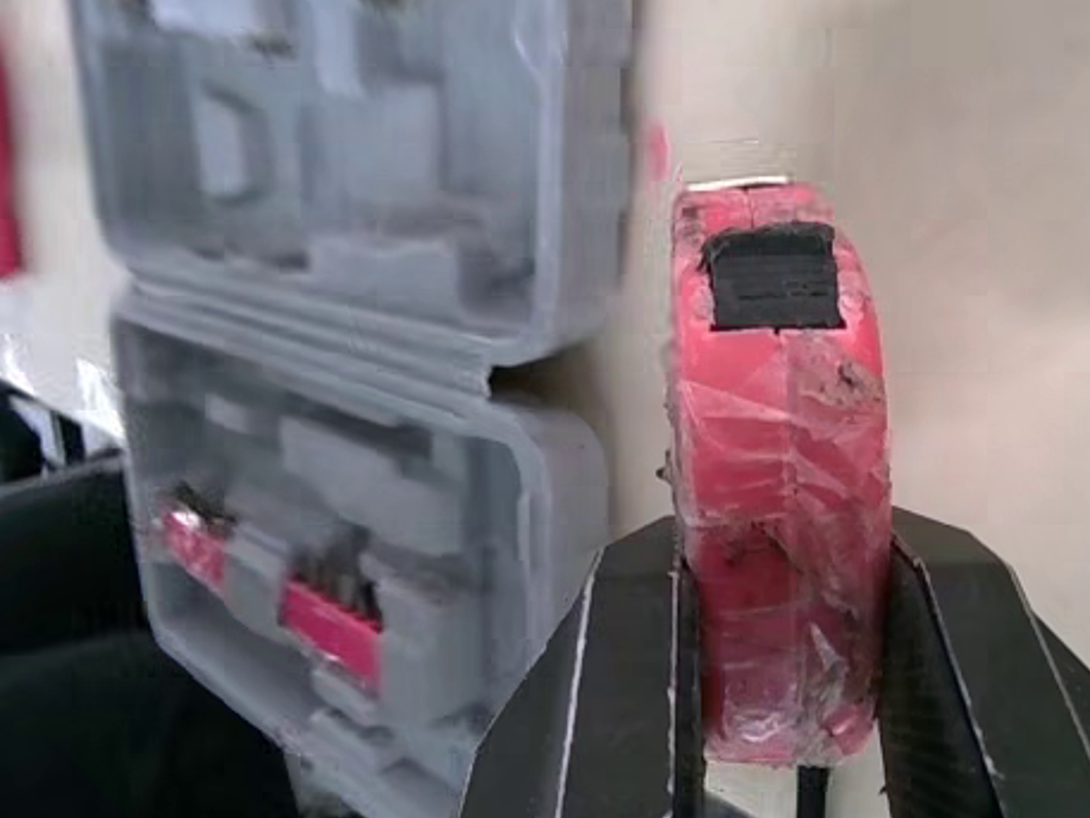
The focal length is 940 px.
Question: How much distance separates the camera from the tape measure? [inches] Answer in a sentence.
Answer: The tape measure has a depth from the camera of 3.0 inches.

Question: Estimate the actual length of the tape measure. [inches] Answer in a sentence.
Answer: The maximum extent of the tape measure is roughly 2.2 inches.

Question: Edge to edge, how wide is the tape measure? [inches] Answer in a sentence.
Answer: The physical width of the tape measure comes out to 0.7 inches.

